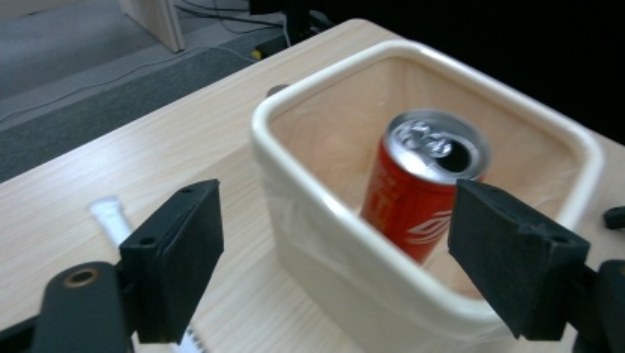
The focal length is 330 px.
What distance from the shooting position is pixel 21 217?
29.8cm

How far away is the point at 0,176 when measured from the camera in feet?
3.573

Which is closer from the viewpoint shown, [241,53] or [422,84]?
[422,84]

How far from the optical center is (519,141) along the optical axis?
220mm

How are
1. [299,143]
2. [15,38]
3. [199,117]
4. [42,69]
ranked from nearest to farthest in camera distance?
[299,143]
[199,117]
[42,69]
[15,38]

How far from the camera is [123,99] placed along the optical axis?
1.356 metres

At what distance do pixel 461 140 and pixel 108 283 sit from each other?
0.168m

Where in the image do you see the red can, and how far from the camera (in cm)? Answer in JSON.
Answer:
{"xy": [419, 199], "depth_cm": 16.4}

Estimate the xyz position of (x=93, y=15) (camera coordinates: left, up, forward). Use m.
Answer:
(1.191, 0.876, 1.764)

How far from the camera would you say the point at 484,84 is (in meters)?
0.218

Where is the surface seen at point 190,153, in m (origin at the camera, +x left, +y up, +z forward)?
(0.134, 0.025, 0.356)

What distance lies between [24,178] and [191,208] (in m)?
0.358

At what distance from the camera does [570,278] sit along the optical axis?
0.065 meters

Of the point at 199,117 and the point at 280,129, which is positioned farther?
the point at 199,117

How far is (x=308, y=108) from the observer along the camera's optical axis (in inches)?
8.32

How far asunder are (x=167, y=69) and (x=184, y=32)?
1.099 ft

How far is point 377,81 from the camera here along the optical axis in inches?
9.91

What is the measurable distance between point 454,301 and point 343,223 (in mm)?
53
